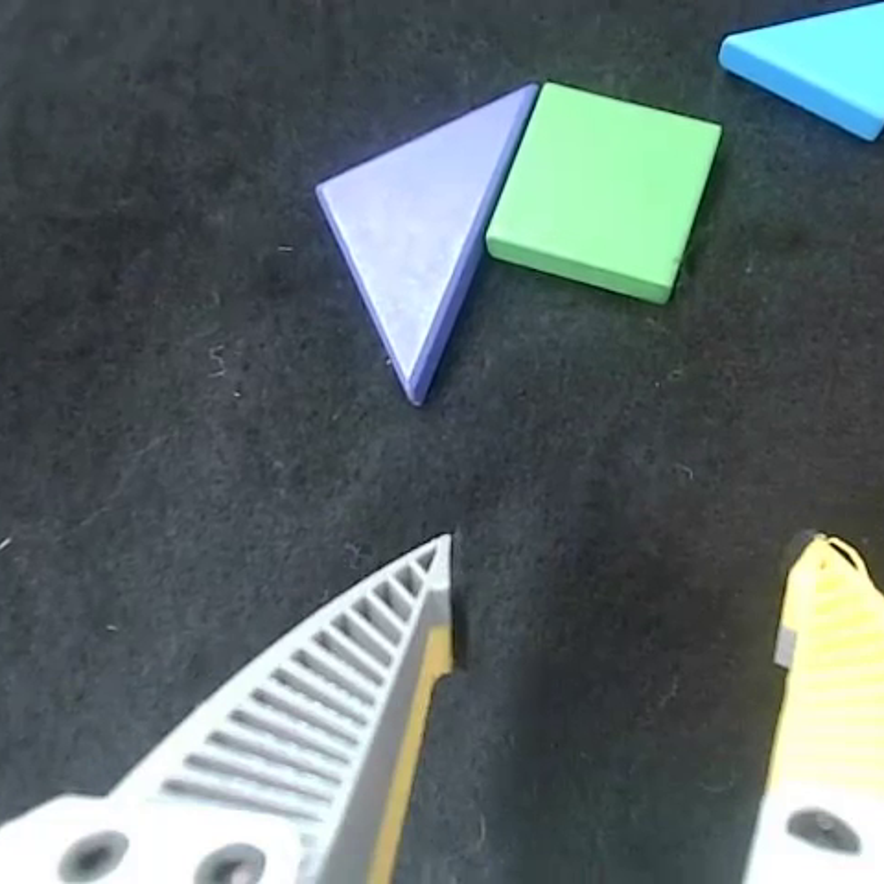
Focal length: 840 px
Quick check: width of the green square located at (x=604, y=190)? Approximately 3.7 cm
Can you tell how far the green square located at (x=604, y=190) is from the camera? Approximately 16.1 cm
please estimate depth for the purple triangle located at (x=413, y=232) Approximately 16.5 cm
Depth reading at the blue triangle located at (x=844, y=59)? Approximately 16.4 cm
